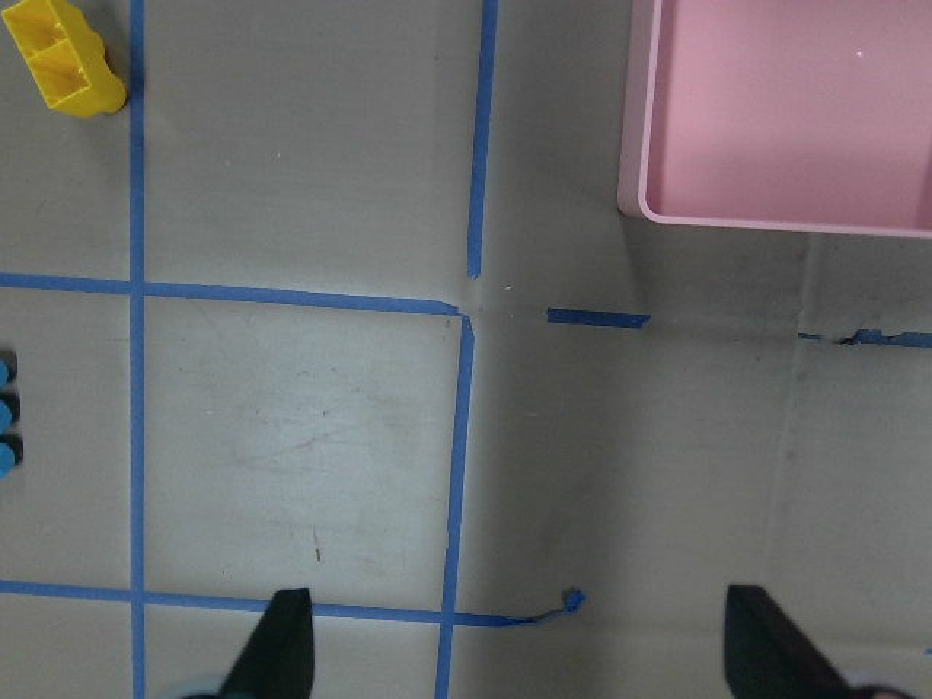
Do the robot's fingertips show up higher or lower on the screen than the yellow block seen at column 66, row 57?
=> Lower.
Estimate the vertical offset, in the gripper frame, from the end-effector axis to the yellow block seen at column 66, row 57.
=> 0.212 m up.
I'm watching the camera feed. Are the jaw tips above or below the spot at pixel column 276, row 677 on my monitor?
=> Above.
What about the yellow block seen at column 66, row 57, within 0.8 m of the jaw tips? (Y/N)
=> Y.
